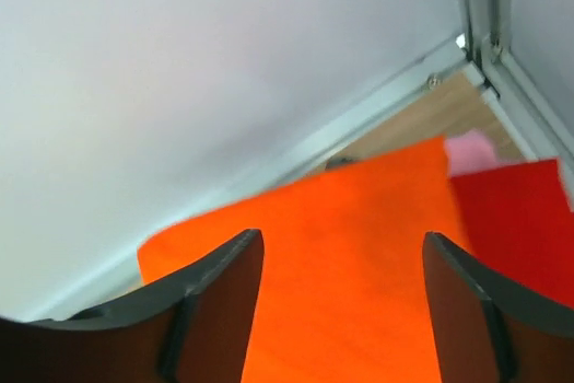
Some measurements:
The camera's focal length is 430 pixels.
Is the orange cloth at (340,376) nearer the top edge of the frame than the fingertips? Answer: No.
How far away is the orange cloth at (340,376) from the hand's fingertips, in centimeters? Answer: Roughly 13.3 centimeters.
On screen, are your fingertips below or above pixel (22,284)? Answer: Above.
